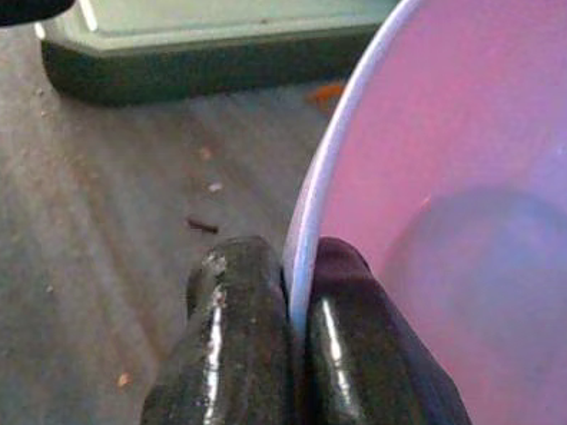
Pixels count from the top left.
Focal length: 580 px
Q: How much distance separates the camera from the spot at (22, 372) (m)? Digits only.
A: 0.146
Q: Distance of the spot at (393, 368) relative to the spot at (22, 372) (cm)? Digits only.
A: 11.7
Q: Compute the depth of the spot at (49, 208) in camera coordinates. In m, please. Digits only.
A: 0.188
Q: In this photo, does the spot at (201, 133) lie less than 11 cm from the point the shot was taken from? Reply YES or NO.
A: NO
